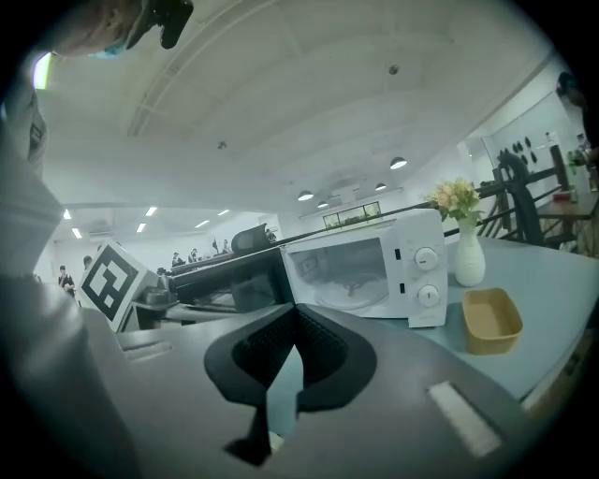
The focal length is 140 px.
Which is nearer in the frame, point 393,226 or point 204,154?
point 393,226

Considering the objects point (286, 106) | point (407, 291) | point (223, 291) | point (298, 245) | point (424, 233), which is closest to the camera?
point (424, 233)

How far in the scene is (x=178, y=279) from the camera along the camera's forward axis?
9.81 inches

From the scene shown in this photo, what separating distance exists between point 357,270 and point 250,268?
0.433 metres

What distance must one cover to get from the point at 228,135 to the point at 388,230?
314.8cm

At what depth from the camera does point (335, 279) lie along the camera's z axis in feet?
1.856

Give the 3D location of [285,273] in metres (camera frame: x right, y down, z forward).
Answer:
(-0.037, 0.119, 0.439)

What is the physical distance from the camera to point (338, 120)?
100.82 inches

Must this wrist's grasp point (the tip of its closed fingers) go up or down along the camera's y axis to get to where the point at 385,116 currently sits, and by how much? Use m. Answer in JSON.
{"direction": "up", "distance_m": 2.845}

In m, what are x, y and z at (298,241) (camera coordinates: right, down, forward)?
(0.002, 0.016, 0.406)

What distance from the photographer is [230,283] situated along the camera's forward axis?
1.106ft

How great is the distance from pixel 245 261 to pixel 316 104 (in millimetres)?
3215

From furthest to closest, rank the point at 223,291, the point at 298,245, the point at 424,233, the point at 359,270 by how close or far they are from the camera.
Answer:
the point at 359,270 > the point at 298,245 > the point at 223,291 > the point at 424,233

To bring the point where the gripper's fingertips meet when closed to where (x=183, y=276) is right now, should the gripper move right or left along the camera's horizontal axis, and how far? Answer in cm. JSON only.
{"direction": "left", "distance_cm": 24.3}

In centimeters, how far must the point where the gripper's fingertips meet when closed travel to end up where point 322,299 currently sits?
35.5

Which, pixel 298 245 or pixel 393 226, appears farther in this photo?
pixel 298 245

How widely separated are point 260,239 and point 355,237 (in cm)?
63.9

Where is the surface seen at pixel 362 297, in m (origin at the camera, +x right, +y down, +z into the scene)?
(0.183, 0.172, 0.361)

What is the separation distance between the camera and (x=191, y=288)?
10.46 inches

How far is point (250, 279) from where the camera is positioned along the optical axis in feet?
1.236

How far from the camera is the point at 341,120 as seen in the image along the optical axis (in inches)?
100.91

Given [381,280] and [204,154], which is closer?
[381,280]

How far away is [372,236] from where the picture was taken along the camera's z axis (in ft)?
0.924

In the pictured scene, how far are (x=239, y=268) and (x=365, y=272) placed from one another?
463mm

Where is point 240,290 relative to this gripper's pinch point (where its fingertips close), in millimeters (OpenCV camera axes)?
(-148, 94, 247)

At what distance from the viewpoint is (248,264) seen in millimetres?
375

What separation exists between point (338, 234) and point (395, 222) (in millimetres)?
128
